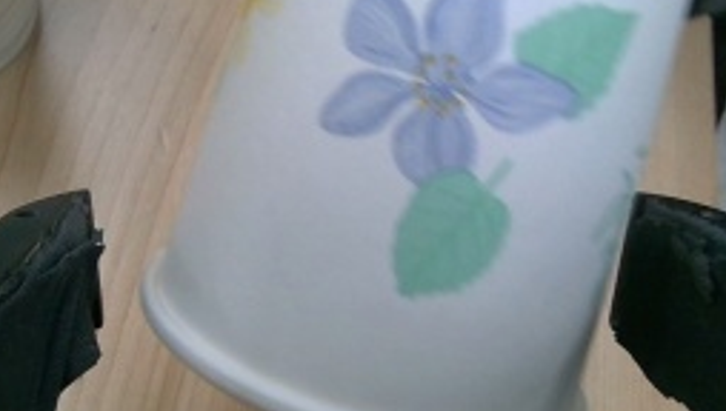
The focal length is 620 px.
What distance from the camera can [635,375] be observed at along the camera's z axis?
215 millimetres

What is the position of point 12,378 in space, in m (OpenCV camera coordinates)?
(-0.040, 0.020, 0.065)

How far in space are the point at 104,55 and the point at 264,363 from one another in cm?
15.7

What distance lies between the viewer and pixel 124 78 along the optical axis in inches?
7.48

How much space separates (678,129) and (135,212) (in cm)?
21.1

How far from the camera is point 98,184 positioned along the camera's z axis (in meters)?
0.176

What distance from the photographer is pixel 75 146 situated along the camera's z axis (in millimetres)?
178

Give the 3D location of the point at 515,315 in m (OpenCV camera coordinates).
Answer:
(0.016, 0.012, 0.067)

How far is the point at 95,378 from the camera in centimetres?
15.9

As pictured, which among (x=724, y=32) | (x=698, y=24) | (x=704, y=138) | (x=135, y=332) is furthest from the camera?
(x=724, y=32)

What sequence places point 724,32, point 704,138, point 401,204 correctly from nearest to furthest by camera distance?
point 401,204 → point 704,138 → point 724,32

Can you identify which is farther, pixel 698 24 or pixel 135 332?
pixel 698 24

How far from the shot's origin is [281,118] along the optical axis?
62mm

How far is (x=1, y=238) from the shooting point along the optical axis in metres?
0.073

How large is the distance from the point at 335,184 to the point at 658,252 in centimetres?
4.6

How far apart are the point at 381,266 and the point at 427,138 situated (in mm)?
14

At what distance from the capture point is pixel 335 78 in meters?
0.061

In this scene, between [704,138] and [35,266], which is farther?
[704,138]

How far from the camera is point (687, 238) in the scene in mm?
81

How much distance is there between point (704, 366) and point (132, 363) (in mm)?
136

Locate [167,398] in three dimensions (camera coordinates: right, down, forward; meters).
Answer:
(-0.053, 0.053, 0.163)

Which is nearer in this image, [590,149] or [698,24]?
[590,149]
